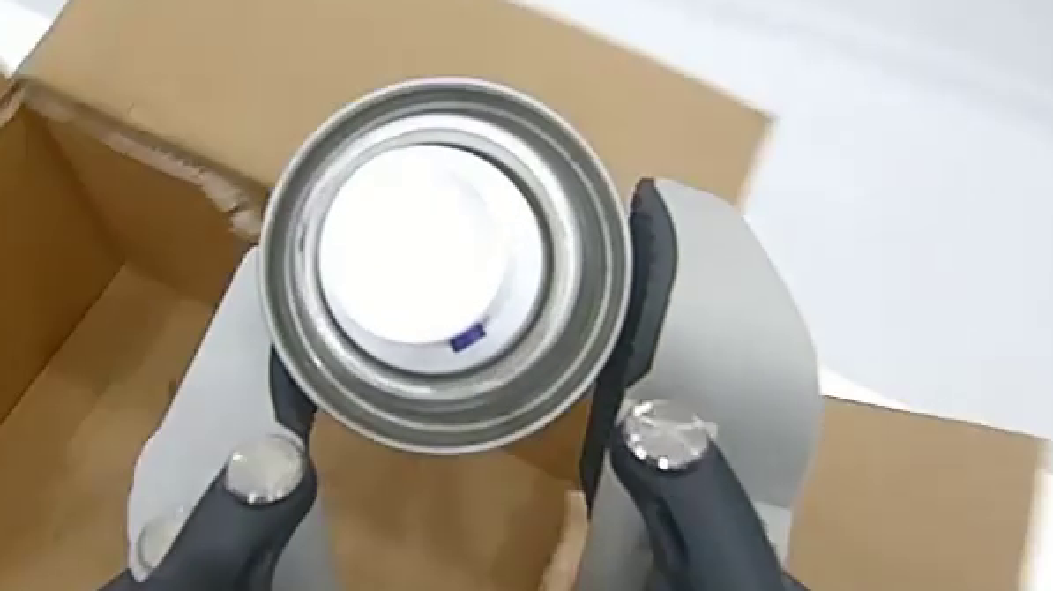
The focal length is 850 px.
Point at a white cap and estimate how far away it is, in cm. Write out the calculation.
Position in the image: (433, 251)
Edges: (431, 145), (431, 373)
Span in pixels = 373 − 145 = 228 px
Actual span ≈ 2.7 cm
Distance = focal length × actual span ÷ span in pixels = 850 × 2.7 ÷ 228 = 10.1 cm
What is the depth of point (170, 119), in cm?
34.4
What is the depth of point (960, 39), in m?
1.437
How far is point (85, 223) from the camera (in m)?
0.417
